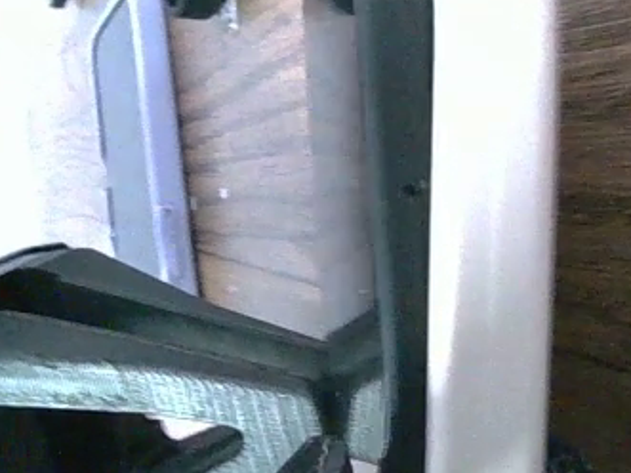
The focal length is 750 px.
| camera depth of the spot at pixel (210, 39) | 23.7 centimeters |
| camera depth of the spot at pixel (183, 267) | 27.1 centimeters |
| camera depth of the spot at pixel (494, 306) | 6.8 centimeters |
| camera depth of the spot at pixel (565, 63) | 10.3 centimeters |
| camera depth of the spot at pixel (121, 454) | 17.1 centimeters |
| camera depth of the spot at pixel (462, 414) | 6.9 centimeters |
